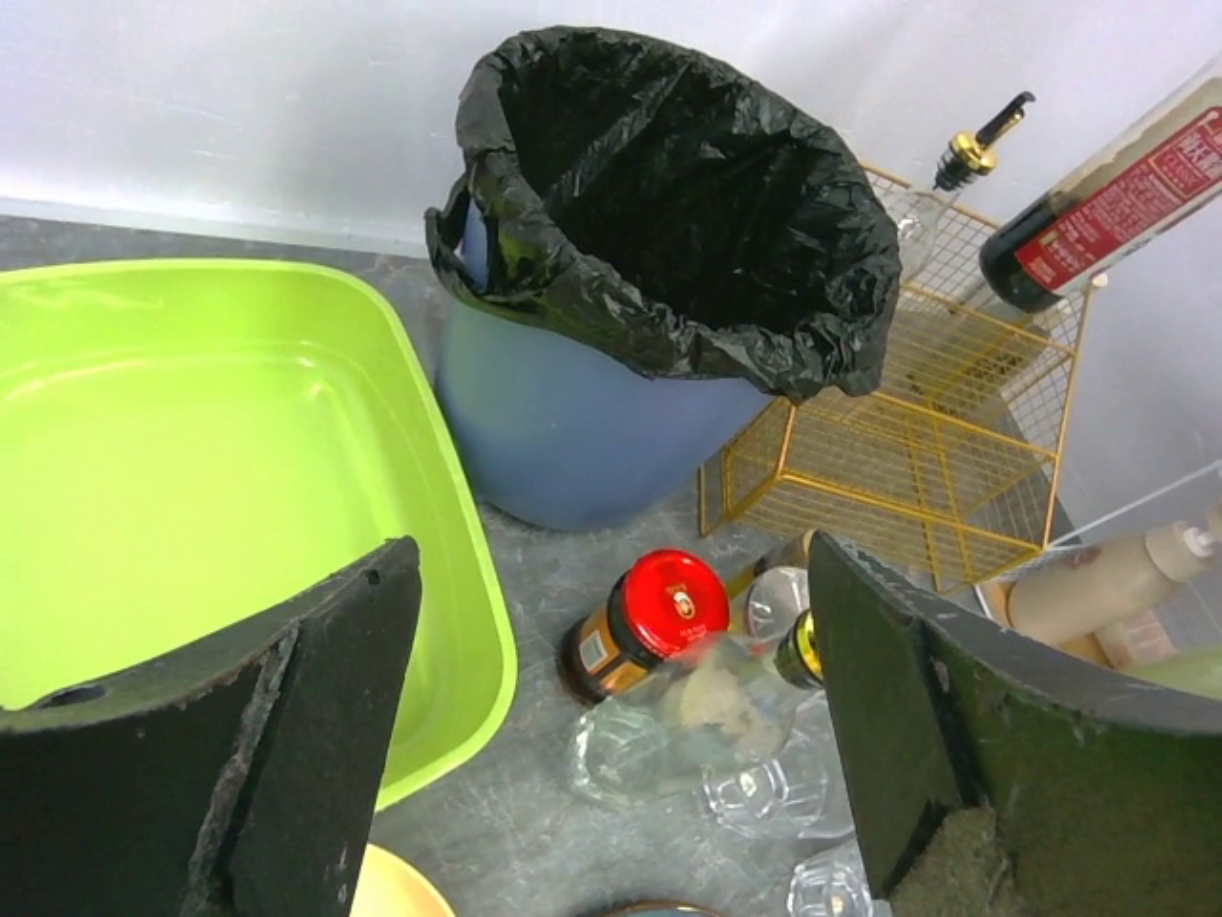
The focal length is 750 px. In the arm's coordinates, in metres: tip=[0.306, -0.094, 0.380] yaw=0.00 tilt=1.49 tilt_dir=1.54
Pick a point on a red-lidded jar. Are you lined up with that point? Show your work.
Red-lidded jar: pixel (661, 614)
Going straight down, the gripper lands at: (389, 838)
Offset right in the image ≈ 0.116 m
Offset up in the image ≈ 0.102 m
Image right, in the arm's axes = (cos(yaw), sin(yaw)) = (cos(0.00), sin(0.00)) = (1.000, 0.000)
Image up, in the arm's axes = (-sin(yaw), cos(yaw)) = (0.000, 1.000)
Move = offset right · image right + offset up · image up = 0.116 · (1.000, 0.000) + 0.102 · (0.000, 1.000) = (0.116, 0.102) m
New position = tip + move = (0.306, -0.094) + (0.116, 0.102) = (0.422, 0.008) m
Length of the move = √(0.116² + 0.102²) = 0.154 m
Lined up (within 0.02 m)? 0.154 ≥ 0.02, so no
